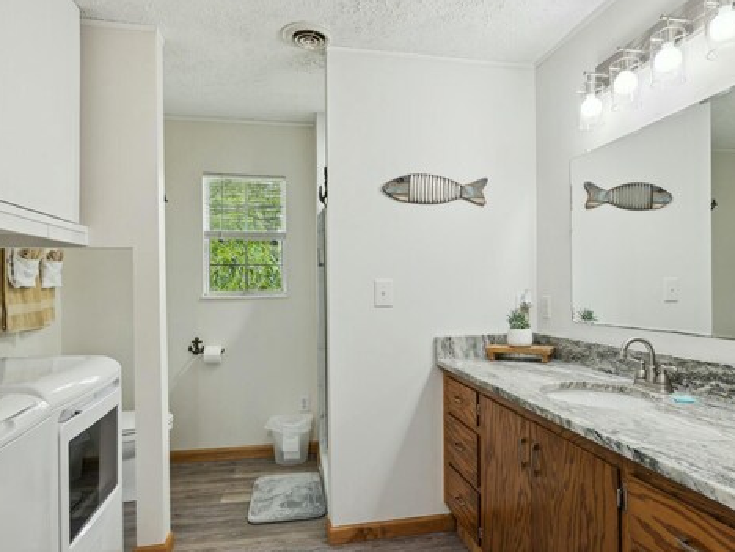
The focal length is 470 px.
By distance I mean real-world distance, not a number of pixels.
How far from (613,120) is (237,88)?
2218mm

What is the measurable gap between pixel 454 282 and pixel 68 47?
2.05 meters

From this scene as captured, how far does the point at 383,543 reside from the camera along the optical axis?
2.33 m

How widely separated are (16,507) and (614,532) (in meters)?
1.51

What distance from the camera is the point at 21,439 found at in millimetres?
1224

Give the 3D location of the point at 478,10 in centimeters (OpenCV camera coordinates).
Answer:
(50, -119, 212)

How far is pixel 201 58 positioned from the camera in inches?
104

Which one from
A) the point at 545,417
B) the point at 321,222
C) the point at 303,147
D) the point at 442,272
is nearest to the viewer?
the point at 545,417

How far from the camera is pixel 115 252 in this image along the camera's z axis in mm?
3425

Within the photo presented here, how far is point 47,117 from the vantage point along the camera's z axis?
1.90 meters

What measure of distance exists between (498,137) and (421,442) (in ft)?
5.67

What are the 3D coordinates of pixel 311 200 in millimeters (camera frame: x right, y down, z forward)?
(-431, -592, 3752)

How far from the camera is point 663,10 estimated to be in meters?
1.76

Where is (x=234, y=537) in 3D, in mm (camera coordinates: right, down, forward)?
(-695, 1380, 2440)

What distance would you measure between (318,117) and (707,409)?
297 centimetres

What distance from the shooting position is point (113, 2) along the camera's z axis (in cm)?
213

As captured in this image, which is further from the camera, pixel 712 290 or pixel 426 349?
pixel 426 349

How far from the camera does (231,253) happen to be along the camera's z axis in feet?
12.1

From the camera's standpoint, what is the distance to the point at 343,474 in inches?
93.3

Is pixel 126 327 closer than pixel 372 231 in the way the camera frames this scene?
No

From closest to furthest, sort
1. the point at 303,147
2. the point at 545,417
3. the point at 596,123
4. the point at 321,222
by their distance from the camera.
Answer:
the point at 545,417 < the point at 596,123 < the point at 321,222 < the point at 303,147

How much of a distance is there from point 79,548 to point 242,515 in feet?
4.10
